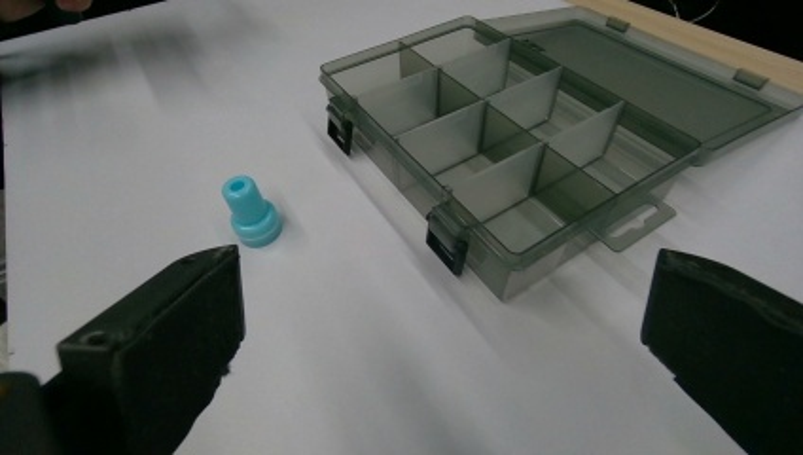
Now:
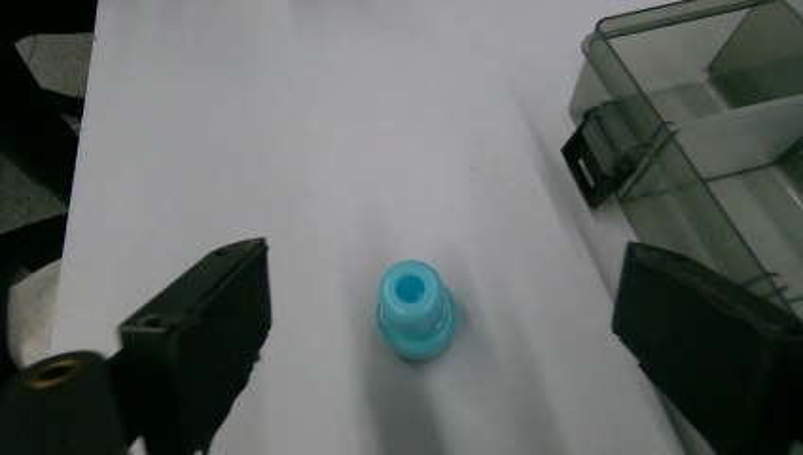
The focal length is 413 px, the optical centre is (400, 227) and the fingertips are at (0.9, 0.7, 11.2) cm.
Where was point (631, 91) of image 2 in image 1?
[341, 92]
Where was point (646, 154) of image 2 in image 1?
[352, 116]
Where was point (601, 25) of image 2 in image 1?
[323, 68]
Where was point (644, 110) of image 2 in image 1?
[344, 95]
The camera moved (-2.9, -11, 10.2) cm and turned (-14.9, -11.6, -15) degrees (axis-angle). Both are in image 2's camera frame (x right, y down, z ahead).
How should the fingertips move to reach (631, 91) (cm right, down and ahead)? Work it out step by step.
Match in image 1: (341, 92)
Lens distortion: small
Corrected for the turn = (341, 92) rotated by (14.9, 11.6, 15) degrees = (480, -42)
Parallax in x = 480 − 631 = -151 px
Pixels from centre = 480 − 400 = 80 px
Depth = (focal length × move right − pixels from centre × move ahead) ÷ parallax = (413 × (-2.9) − 80 × 10.2) ÷ (-151) = (-1197.7 − 816) ÷ (-151) = -2013.7 ÷ (-151) = 13.3 cm
Right of the camera = (x − centre x) × depth ÷ focal length = (631 − 400) × 13.3 ÷ 413 = 7.4 cm
Down from the camera = (y − centre y) × depth ÷ focal length = (91 − 227) × 13.3 ÷ 413 = -4.4 cm
Offset = (right, down, depth) − fingertips = (7.4, -4.4, 13.3) − (0.9, 0.7, 11.2) = (6.5, -5.1, 2.1) cm
If I closed now, would that point be between the fingertips? no
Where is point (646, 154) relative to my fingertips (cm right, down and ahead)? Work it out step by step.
Match in image 1: (352, 116)
Lens distortion: small
Corrected for the turn = (352, 116) rotated by (14.9, 11.6, 15) degrees = (484, -9)
Parallax in y = -9 − 154 = -163 px
Pixels from centre = -9 − 227 = -236 px
Depth = (focal length × move down − pixels from centre × move ahead) ÷ parallax = (413 × (-11) − (-236) × 10.2) ÷ (-163) = (-4543 − (-2407.2)) ÷ (-163) = -2135.8 ÷ (-163) = 13.1 cm
Right of the camera = (x − centre x) × depth ÷ focal length = (646 − 400) × 13.1 ÷ 413 = 7.8 cm
Down from the camera = (y − centre y) × depth ÷ focal length = (154 − 227) × 13.1 ÷ 413 = -2.3 cm
Offset = (right, down, depth) − fingertips = (7.8, -2.3, 13.1) − (0.9, 0.7, 11.2) = (6.9, -3.0, 1.9) cm
If I closed now, would that point be between the fingertips? no
